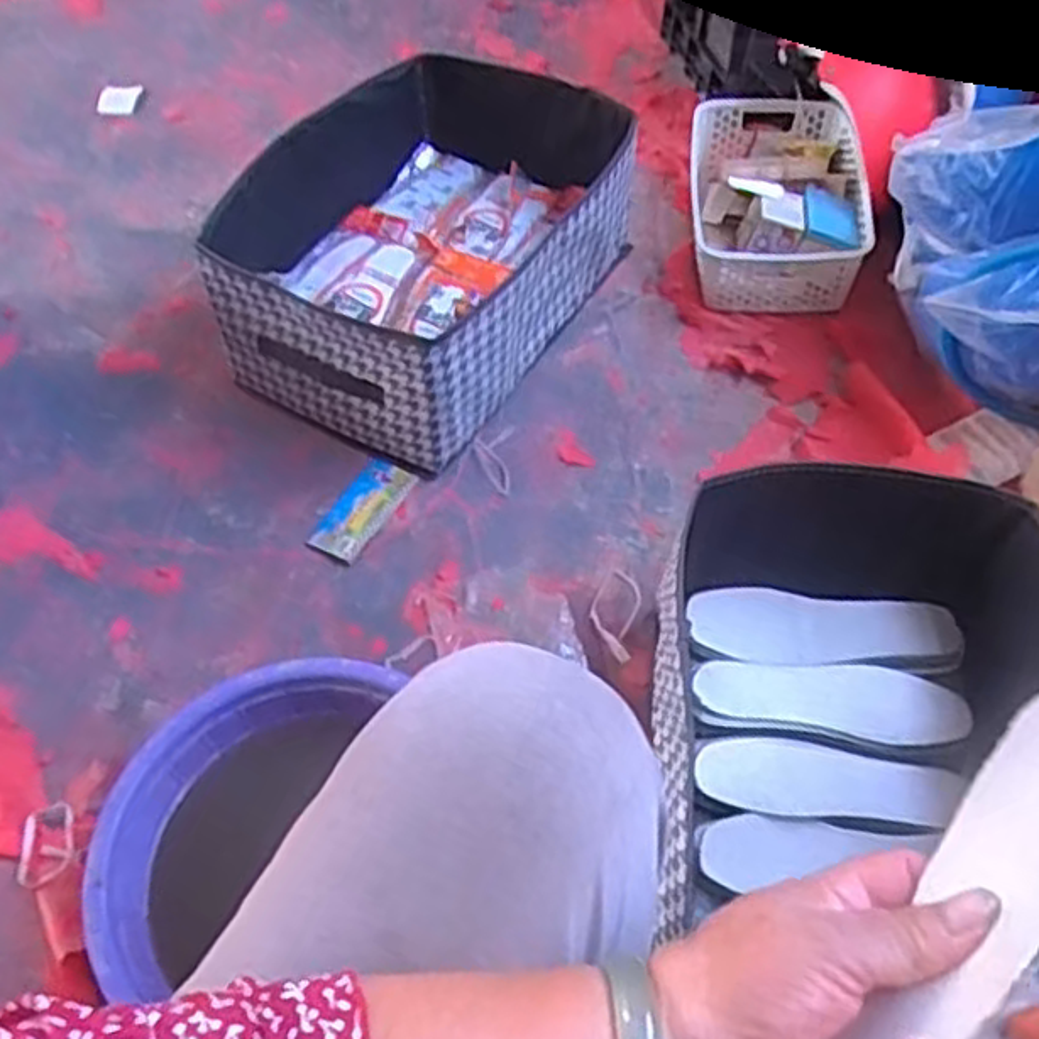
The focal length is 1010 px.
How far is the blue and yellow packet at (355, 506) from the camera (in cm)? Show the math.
Opposite edges: (397, 466), (324, 554)
Actual size: about 11.6 cm
Size in pixels = sqrt((397 - 324)^2 + (554 - 466)^2) = 114 px
Depth = focal length * actual size / size in pixels = 1010 * 11.6 / 114 = 102.8 cm
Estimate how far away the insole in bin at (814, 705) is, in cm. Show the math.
Opposite edges: (691, 686), (972, 717)
Actual size: about 23.8 cm
Size in pixels = sqrt((972 - 691)^2 + (717 - 686)^2) = 283 px
Depth = focal length * actual size / size in pixels = 1010 * 23.8 / 283 = 84.9 cm
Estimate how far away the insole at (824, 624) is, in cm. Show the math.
Opposite edges: (686, 622), (962, 636)
Actual size: about 24.4 cm
Size in pixels = sqrt((962 - 686)^2 + (636 - 622)^2) = 276 px
Depth = focal length * actual size / size in pixels = 1010 * 24.4 / 276 = 89.3 cm
